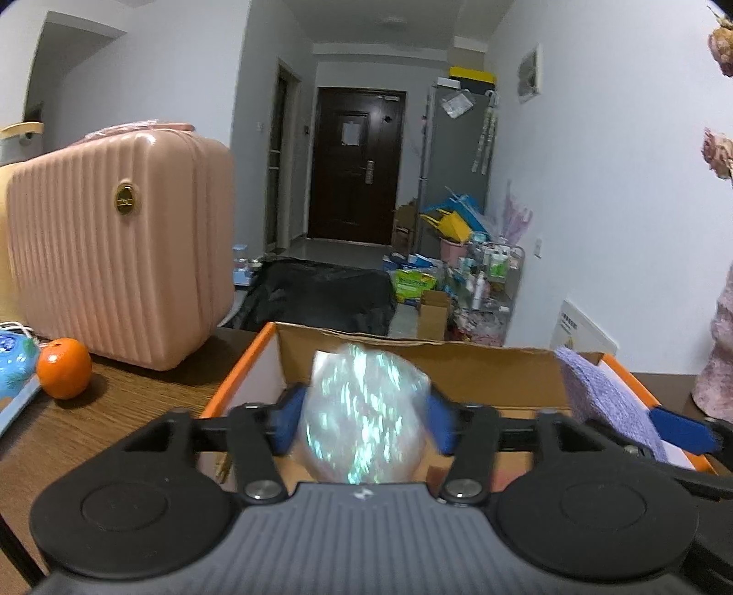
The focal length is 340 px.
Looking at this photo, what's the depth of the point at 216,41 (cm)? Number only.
189.1
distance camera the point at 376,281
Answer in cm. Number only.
106.5
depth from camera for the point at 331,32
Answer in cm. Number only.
314.0
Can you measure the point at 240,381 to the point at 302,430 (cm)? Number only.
11.4
